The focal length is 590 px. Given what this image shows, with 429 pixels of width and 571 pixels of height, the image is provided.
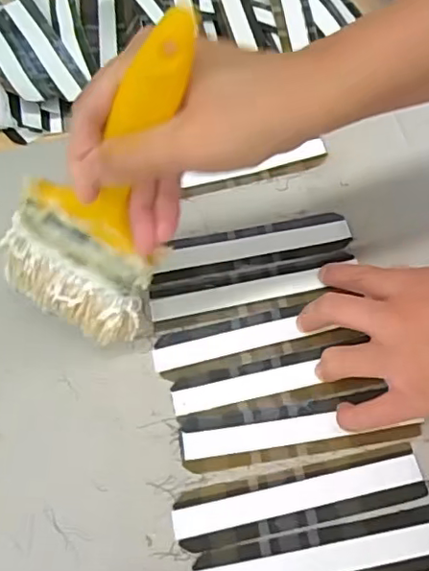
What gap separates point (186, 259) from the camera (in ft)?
1.340

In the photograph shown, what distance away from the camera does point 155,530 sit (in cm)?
33.3

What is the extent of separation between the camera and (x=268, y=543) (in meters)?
0.329

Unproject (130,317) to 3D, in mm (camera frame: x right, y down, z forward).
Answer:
(-49, 18, 344)

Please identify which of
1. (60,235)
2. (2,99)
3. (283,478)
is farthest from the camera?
(2,99)

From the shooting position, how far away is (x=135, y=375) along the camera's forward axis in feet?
1.223

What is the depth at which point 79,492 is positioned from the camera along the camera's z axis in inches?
13.50

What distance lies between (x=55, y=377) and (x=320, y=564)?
0.617ft

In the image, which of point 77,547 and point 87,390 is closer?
point 77,547

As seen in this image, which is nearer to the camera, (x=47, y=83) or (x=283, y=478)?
(x=283, y=478)

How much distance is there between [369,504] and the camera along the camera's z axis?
336 mm

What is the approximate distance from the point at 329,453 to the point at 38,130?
0.317 metres

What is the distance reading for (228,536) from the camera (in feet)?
1.084

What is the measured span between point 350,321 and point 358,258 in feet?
0.274

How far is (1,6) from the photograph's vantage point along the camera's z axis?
1.672ft

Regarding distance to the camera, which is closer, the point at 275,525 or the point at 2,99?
the point at 275,525

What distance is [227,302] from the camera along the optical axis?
0.394 metres

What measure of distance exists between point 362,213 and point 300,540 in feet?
0.721

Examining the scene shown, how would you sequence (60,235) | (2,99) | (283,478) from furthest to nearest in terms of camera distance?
(2,99)
(283,478)
(60,235)

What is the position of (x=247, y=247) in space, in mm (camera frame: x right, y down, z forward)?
(23, -27, 411)

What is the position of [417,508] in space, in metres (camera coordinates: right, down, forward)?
(0.114, 0.125, 0.335)

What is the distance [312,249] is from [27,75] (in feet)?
0.850

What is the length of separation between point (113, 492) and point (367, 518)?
14.4 cm
